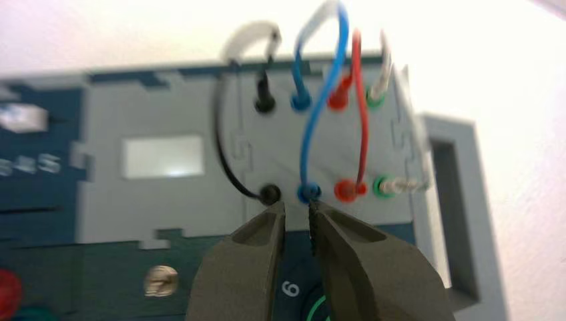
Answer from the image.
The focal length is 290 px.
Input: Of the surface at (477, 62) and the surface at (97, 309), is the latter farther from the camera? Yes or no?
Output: No
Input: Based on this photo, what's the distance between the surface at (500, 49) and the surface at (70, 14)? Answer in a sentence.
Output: Measured in 3D, the distance from the surface at (500, 49) to the surface at (70, 14) is 17.2 inches.
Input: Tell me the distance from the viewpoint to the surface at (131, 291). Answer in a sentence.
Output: The surface at (131, 291) appears at a camera distance of 6.4 inches.
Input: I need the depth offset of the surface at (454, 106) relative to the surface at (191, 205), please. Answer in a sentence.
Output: The difference in camera distance, the surface at (454, 106) minus the surface at (191, 205), is 4.0 inches.
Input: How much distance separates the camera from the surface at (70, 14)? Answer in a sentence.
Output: The z-distance from the camera to the surface at (70, 14) is 11.3 inches.
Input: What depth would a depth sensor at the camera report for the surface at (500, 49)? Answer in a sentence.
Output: As far as I can tell, the surface at (500, 49) is 11.1 inches from the camera.
